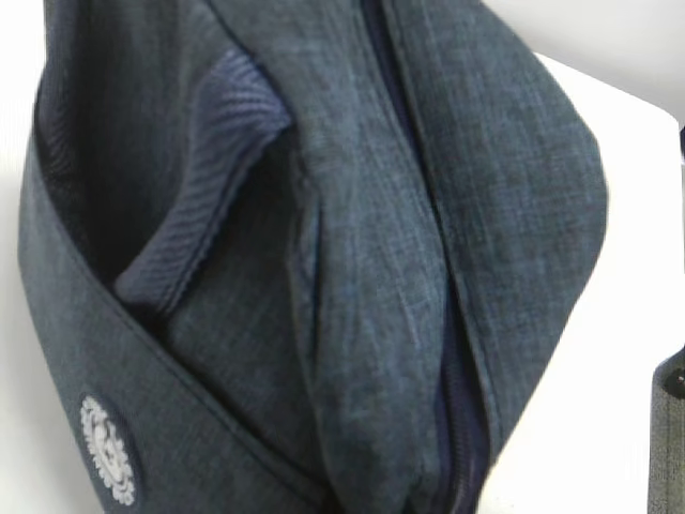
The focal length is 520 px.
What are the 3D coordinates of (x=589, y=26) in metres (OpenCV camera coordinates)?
(0.234, -0.207, 0.509)

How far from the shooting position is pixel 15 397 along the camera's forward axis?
23.3 centimetres

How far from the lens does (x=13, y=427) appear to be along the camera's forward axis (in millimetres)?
227

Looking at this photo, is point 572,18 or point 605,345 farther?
point 572,18

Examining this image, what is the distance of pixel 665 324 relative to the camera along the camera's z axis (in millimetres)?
352

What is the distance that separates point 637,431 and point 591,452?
3.8cm

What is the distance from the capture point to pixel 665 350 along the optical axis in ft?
1.120

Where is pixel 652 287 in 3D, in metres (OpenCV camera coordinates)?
(0.211, 0.031, 0.365)

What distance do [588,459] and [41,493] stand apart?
266 mm

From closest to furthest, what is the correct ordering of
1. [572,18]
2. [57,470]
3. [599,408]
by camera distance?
[57,470]
[599,408]
[572,18]

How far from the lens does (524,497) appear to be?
266 millimetres

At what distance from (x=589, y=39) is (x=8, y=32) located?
0.483 meters

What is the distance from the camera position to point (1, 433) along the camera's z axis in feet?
0.739

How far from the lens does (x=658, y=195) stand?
0.415 metres

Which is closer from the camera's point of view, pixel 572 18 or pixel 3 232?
pixel 3 232

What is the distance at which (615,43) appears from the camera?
1.693 ft

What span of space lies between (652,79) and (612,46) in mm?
57
